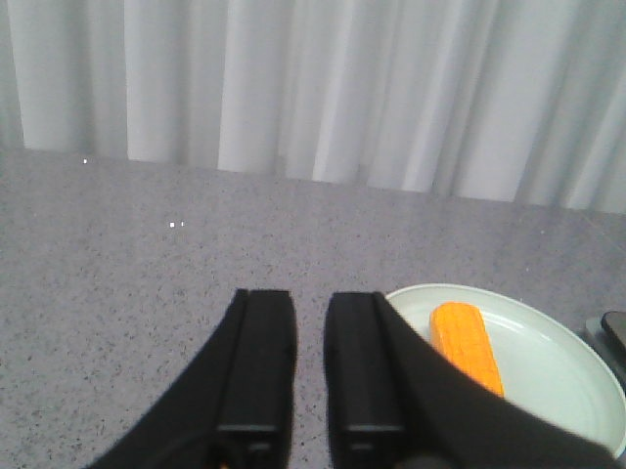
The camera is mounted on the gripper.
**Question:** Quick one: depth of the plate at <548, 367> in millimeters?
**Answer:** Maybe 405 mm.

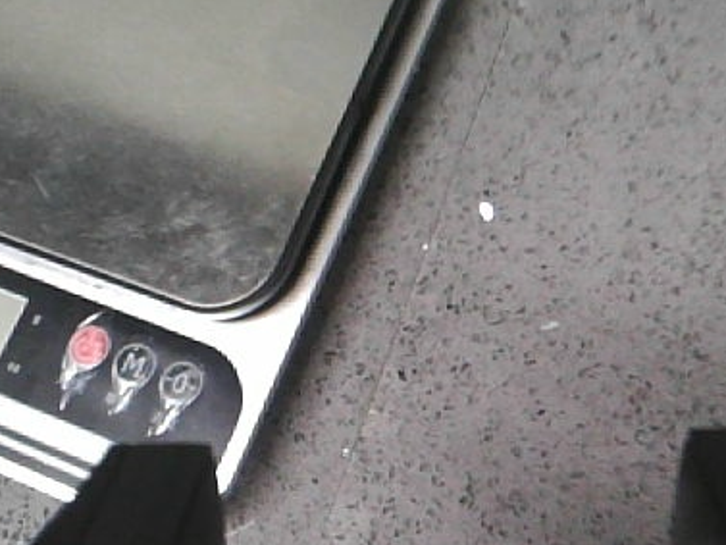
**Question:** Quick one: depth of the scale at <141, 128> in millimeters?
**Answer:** Maybe 272 mm.

